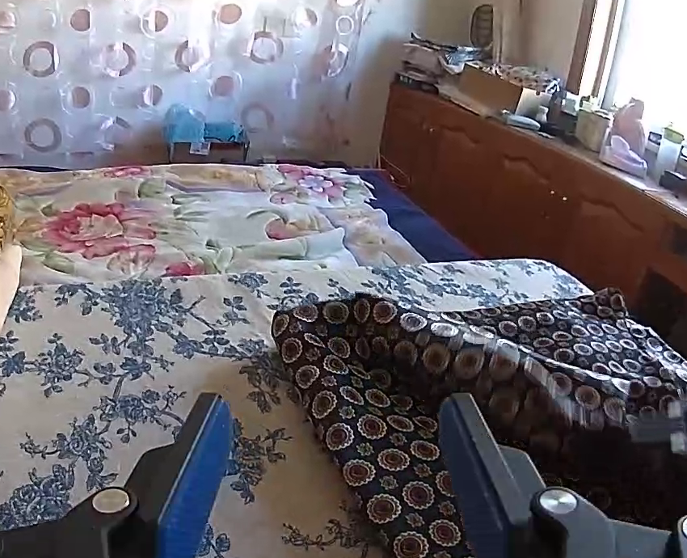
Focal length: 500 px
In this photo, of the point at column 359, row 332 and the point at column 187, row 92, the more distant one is the point at column 187, row 92.
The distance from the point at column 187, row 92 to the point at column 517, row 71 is 135 cm.
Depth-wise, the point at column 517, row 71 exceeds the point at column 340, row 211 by 57 cm.
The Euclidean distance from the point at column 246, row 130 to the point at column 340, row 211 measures 98 cm.
